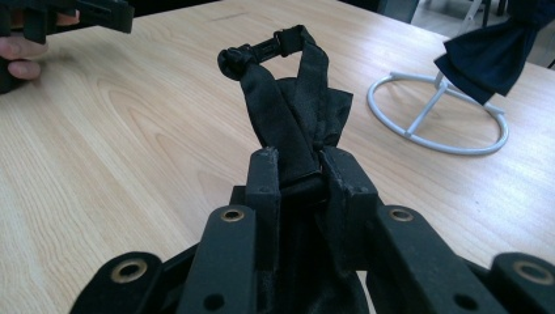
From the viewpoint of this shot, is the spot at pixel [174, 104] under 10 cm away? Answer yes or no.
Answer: No
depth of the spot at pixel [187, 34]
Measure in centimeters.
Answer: 39.0
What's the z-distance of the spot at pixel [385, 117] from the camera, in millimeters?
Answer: 270
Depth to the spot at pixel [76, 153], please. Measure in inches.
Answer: 8.5
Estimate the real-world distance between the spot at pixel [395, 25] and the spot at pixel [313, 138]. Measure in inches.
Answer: 18.1
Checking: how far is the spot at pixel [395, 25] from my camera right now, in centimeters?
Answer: 47.8
